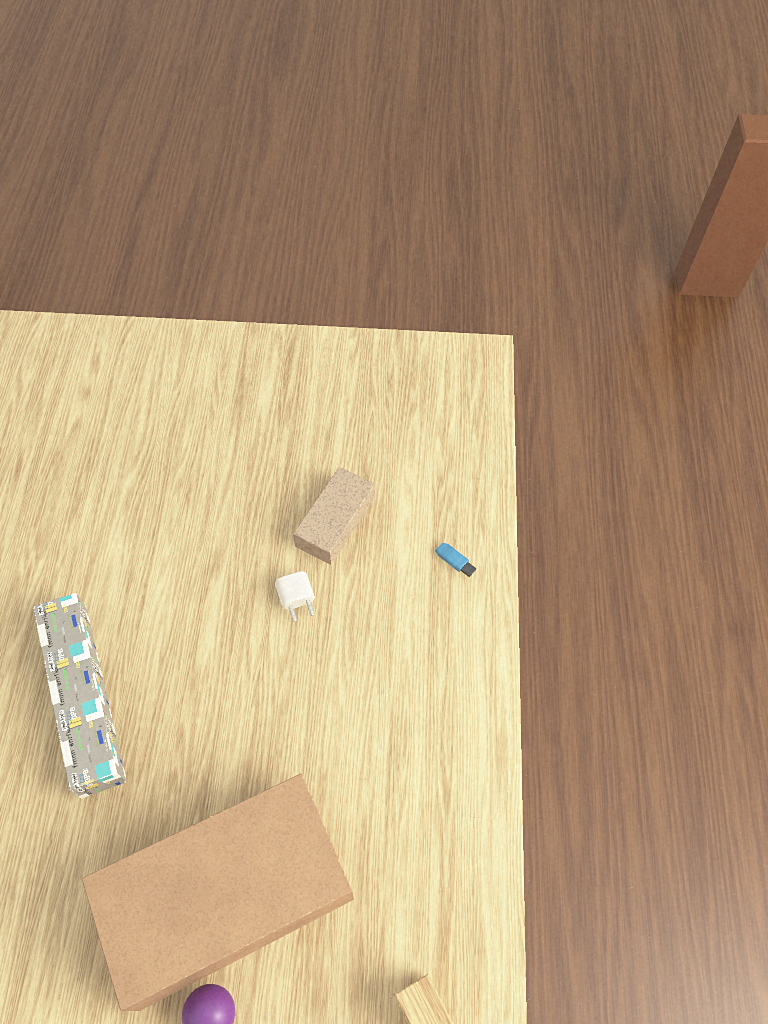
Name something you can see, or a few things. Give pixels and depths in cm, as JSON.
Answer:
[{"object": "plug", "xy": [455, 559], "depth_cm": 95.4}]

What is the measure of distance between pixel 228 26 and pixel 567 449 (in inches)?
66.51

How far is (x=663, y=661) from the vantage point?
162.9 centimetres

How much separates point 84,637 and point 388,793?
335 millimetres

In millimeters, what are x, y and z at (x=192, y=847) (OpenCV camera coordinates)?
(-163, 286, 751)

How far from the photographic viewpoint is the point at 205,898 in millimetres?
731

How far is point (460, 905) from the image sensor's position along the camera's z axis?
793 mm

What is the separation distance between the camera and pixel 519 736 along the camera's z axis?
2.850 feet

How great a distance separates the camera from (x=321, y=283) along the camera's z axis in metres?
2.080

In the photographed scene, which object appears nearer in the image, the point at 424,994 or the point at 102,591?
the point at 424,994

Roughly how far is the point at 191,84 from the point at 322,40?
40.9cm

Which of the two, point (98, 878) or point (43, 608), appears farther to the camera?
point (43, 608)

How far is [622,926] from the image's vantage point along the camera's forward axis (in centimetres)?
141.0

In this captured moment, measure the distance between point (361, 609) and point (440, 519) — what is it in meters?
0.140

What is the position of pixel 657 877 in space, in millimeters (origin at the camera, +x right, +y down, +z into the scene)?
(449, 599, 1447)

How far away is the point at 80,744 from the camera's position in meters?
0.822

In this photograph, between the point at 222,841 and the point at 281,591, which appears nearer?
the point at 222,841

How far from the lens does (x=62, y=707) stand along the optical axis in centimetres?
83.9
